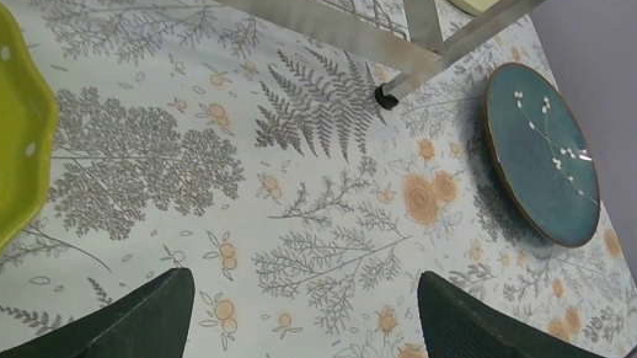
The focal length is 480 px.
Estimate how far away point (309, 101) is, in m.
0.376
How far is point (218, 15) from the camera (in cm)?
34.8
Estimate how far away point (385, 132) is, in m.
0.420
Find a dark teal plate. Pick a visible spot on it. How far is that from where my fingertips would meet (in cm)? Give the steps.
Where the fingertips would meet: pixel (302, 281), depth ≈ 14.9 cm
Dark teal plate: pixel (539, 145), depth ≈ 55.9 cm
Ahead = object depth - fingertip depth = 55.9 - 14.9 = 41.0 cm
Right of the fingertips ≈ 27.3 cm
Down from the fingertips ≈ -10.8 cm
Total distance = √(ahead² + right² + down²) = √(41.0² + 27.3² + (-10.8)²) = 50.4 cm
